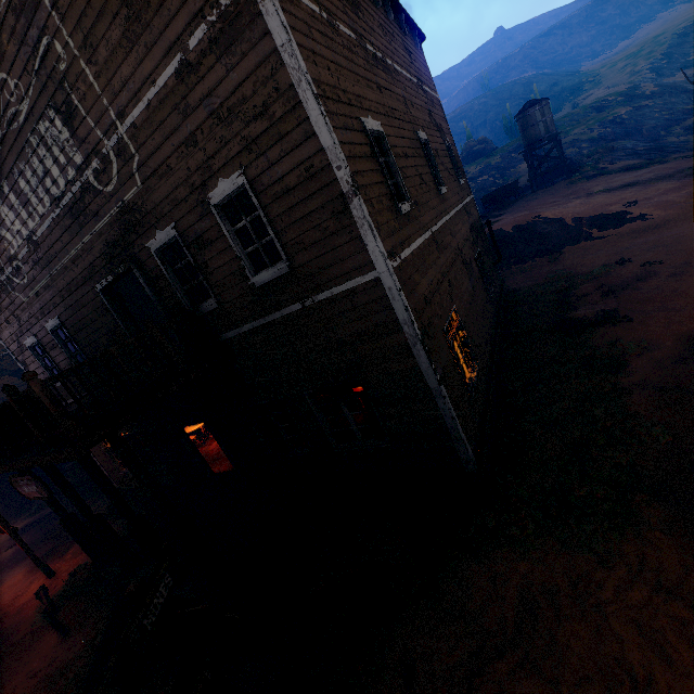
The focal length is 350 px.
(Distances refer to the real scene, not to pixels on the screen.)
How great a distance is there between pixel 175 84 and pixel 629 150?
40.0 meters

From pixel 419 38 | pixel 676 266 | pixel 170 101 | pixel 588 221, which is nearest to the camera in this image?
pixel 170 101

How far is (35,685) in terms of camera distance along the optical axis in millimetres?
7875

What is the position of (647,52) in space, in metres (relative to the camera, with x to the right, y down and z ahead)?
(46.07, -45.07, 53.12)

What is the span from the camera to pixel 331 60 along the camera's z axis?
17.9 feet

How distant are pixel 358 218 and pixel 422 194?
381 cm

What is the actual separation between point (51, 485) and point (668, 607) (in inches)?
942

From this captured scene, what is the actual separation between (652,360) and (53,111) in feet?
45.4

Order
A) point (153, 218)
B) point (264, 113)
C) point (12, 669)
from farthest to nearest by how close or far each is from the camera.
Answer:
1. point (12, 669)
2. point (153, 218)
3. point (264, 113)

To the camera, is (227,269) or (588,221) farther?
(588,221)

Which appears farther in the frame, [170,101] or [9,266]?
[9,266]

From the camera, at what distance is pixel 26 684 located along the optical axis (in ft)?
26.4

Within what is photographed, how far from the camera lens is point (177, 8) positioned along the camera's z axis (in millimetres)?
4801

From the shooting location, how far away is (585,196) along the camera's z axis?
2270 centimetres

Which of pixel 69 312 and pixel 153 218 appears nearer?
pixel 153 218

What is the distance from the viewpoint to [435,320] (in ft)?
21.5

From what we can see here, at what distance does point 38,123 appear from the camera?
6816 mm

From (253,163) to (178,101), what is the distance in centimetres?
152

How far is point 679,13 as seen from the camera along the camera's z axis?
62.0 meters

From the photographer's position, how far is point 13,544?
54.5 ft

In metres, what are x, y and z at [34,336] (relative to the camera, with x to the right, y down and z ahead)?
(-9.77, -0.32, 10.84)

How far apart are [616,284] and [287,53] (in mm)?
13584

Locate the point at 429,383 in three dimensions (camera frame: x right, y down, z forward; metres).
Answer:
(1.40, 0.61, 5.84)
